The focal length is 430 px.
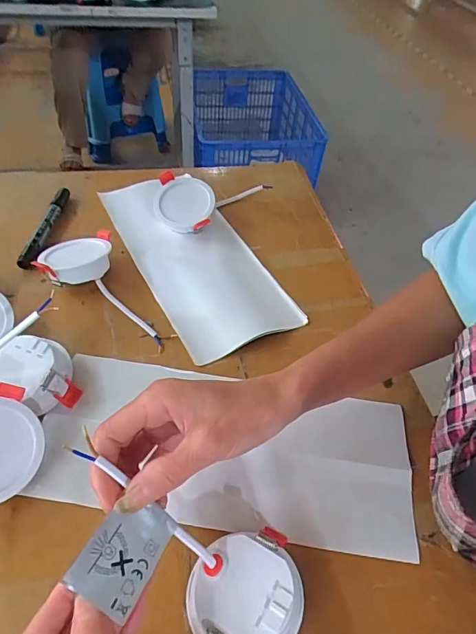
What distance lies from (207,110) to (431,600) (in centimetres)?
228.9

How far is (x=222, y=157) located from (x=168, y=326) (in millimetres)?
1421

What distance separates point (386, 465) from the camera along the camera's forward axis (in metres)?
0.33

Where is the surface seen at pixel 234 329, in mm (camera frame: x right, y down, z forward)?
(-3, 12, 416)

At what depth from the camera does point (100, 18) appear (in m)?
1.17

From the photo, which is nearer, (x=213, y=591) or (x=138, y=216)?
(x=213, y=591)

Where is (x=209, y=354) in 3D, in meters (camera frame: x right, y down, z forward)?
(-0.027, 0.035, 0.402)

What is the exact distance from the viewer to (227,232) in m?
0.53

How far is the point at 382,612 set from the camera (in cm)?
27.5

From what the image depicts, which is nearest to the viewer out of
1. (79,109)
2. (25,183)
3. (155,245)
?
(155,245)

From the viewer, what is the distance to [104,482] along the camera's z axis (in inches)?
9.54

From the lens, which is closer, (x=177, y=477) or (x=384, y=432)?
(x=177, y=477)

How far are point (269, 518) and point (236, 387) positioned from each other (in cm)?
11.0

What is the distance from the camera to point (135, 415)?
257 mm

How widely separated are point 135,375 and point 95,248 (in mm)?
155

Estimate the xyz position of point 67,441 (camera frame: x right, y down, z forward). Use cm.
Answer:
(-13.5, 9.9, 33.9)

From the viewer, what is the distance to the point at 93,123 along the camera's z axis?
6.862 ft

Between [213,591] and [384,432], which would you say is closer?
[213,591]

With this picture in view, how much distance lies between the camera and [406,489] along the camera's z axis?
32.5 cm

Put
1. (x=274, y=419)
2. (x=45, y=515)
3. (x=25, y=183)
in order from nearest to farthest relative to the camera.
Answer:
(x=274, y=419) → (x=45, y=515) → (x=25, y=183)

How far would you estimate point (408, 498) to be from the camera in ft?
1.05

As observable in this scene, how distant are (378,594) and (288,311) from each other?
250 millimetres

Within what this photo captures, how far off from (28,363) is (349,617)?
11.71 inches
